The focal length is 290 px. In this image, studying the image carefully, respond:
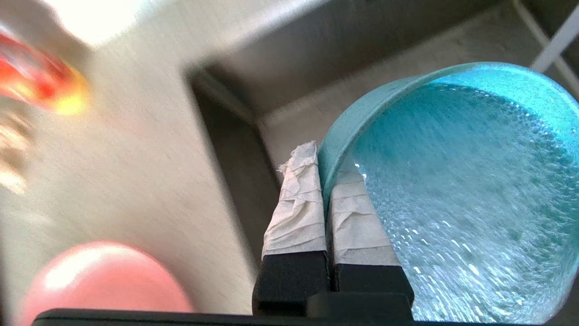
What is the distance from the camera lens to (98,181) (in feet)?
1.016

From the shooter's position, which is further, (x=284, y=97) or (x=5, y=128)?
(x=284, y=97)

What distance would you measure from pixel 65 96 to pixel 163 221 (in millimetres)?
181

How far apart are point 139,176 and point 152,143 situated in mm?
37

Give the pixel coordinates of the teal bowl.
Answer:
(452,181)

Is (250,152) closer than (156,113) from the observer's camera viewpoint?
No

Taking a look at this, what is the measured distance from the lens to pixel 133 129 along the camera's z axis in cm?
31.2

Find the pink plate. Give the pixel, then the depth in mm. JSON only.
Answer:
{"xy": [100, 280], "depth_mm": 292}

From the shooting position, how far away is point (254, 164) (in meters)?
0.421

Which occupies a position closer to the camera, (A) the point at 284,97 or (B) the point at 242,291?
(B) the point at 242,291

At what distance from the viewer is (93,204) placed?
1.008 ft

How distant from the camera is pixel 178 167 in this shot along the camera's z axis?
296 mm

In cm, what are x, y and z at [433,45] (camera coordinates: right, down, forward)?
(23.4, -19.7, 47.5)

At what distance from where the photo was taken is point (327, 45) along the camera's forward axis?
0.407 meters

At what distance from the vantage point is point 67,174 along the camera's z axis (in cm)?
32.0

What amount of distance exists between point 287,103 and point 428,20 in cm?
25.0

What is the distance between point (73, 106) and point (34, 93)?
0.034 metres

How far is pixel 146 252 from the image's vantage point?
0.287 meters

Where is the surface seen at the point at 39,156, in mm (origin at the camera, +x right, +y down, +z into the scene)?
(-286, -11, 332)
